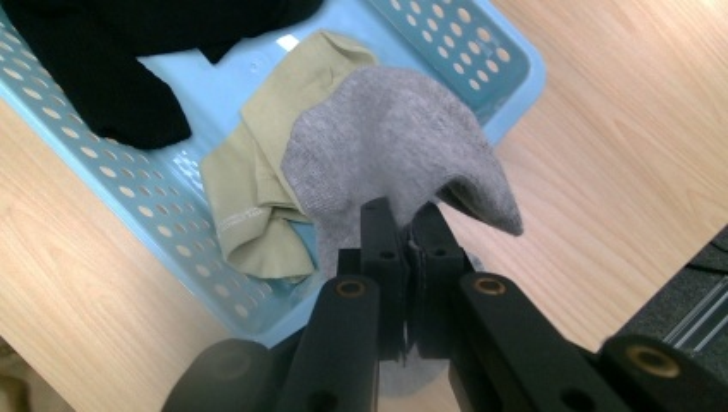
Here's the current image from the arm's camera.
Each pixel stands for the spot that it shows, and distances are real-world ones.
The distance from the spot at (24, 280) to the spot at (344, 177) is 29 cm.
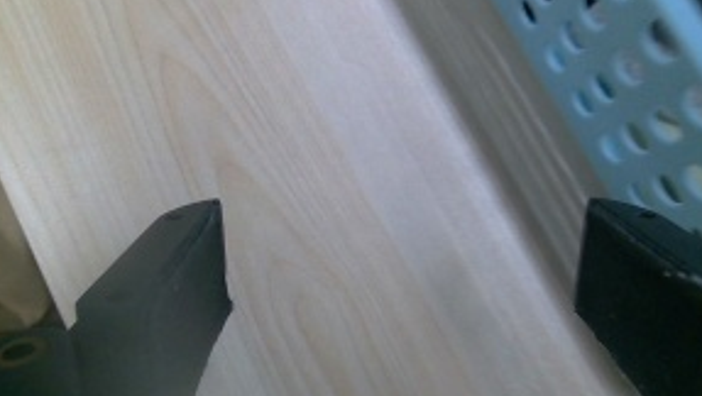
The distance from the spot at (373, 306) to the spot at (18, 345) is 12 cm.
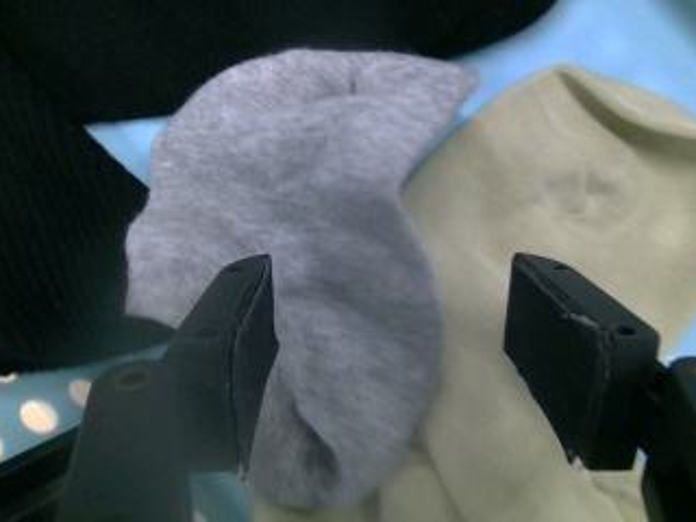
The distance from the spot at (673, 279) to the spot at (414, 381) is 7 cm.
